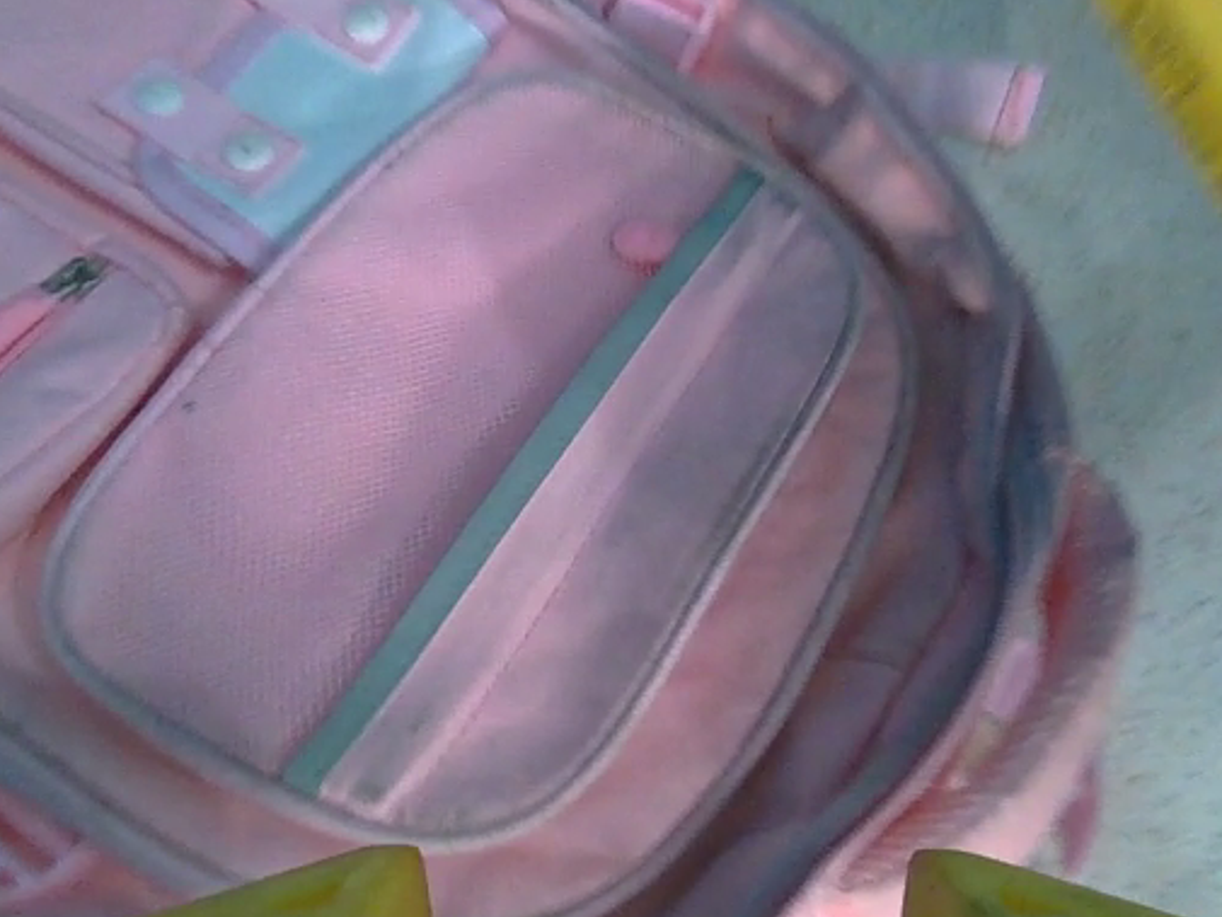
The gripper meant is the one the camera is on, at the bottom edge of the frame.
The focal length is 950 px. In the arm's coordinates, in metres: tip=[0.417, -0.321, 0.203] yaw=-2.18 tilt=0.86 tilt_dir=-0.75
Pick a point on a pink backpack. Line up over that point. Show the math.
Pink backpack: at (485, 460)
Spot straight below the gripper: (574, 912)
Offset right in the image ≈ -0.026 m
Offset up in the image ≈ 0.102 m
Image right, in the arm's axes = (cos(yaw), sin(yaw)) = (cos(-2.18), sin(-2.18)) = (-0.572, -0.820)
Image up, in the arm's axes = (-sin(yaw), cos(yaw)) = (0.820, -0.572)
Move = offset right × image right + offset up × image up = -0.026 × (-0.572, -0.820) + 0.102 × (0.820, -0.572) = (0.099, -0.037) m
Target = tip + move = (0.417, -0.321) + (0.099, -0.037) = (0.516, -0.358) m
Distance to move = √(0.099² + (-0.037)²) = 0.106 m
Lined up already (within 0.02 m)? 0.106 ≥ 0.02, so no
